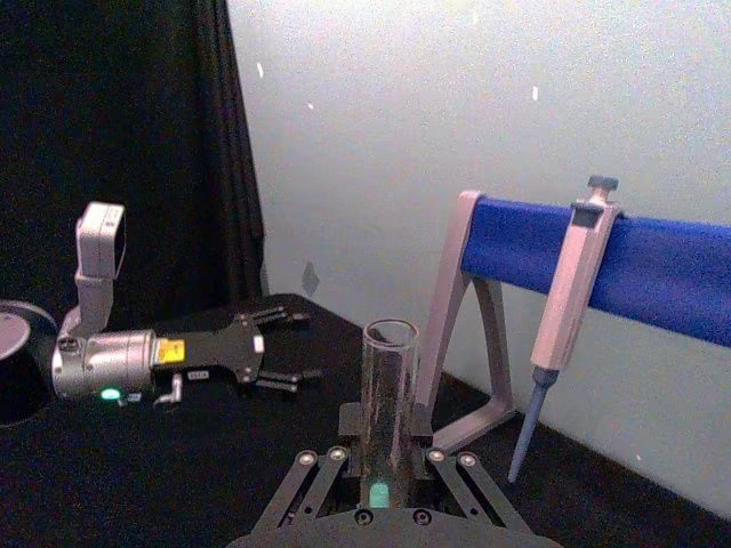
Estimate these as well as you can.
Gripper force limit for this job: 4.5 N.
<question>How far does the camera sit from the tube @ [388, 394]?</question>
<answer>133 mm</answer>
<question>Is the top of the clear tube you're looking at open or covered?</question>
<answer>The top of the clear tube is open.</answer>
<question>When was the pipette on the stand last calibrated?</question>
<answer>I can't tell from the photo when the pipette was last calibrated.</answer>
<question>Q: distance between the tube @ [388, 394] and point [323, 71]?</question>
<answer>697 mm</answer>
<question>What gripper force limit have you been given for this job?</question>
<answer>4.5 N</answer>
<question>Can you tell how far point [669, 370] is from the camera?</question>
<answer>401 mm</answer>
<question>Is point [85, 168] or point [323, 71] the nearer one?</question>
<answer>point [323, 71]</answer>
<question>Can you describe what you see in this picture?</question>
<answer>A gripper holds a clear tube upright in front of a pipette hanging on a blue and pale stand, with another robot arm resting over a black surface to the left.</answer>
